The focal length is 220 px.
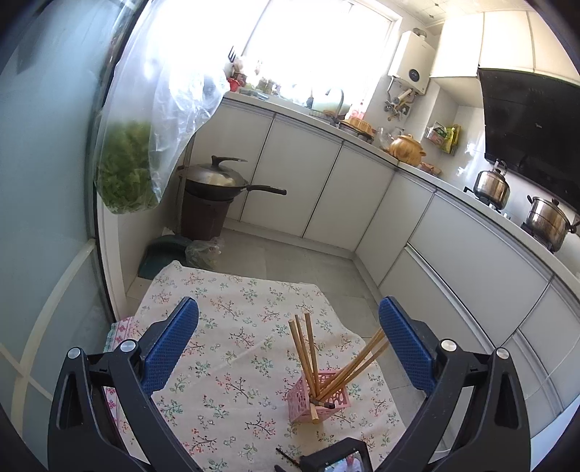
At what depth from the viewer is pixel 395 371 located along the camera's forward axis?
0.795m

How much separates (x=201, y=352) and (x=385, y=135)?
5.804 feet

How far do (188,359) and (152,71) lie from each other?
46.2 cm

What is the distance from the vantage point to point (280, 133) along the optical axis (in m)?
1.084

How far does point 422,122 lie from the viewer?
1.391 m

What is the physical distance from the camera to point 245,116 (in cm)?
101.0

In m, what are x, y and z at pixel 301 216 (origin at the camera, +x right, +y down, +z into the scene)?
(0.069, -0.126, 1.356)

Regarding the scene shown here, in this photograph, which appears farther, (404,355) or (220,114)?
(220,114)

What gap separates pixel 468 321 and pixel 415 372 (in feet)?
2.839

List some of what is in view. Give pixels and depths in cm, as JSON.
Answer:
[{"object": "cloth-covered table", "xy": [218, 327], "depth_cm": 44.6}, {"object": "holder", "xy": [319, 399], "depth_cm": 31.4}, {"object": "wok", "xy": [218, 180], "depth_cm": 88.7}]

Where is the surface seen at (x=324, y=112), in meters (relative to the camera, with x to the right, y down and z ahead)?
(0.243, -0.884, 1.403)

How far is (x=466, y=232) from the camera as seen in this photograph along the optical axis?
71.8cm

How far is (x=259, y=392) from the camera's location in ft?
1.156

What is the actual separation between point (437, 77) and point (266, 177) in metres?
1.515

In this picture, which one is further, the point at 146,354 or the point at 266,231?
the point at 266,231

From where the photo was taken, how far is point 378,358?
846 millimetres

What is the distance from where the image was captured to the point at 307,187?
1.259m

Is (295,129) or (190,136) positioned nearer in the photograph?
(190,136)
